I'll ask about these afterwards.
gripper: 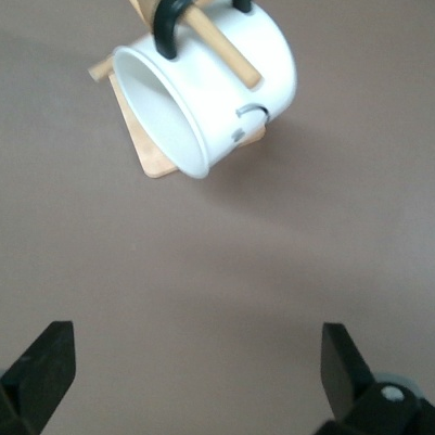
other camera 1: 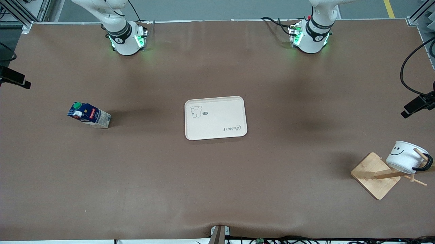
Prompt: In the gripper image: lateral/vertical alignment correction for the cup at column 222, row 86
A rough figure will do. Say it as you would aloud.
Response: right by one centimetre / up by eleven centimetres

